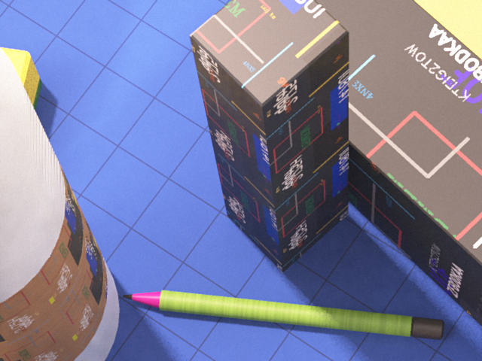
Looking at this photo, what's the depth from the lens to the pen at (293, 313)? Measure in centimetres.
Approximately 74.3cm
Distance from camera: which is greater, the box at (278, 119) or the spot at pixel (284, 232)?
The spot at pixel (284, 232)
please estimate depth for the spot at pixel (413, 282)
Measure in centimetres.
Approximately 75.4cm
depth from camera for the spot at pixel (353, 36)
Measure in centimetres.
Approximately 71.4cm
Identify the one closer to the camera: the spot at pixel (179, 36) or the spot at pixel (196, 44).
The spot at pixel (196, 44)
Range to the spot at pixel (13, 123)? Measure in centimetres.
Approximately 53.3cm
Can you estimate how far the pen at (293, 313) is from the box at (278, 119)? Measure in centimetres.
Approximately 17.1cm
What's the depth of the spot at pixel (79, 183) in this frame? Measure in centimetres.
Approximately 78.0cm
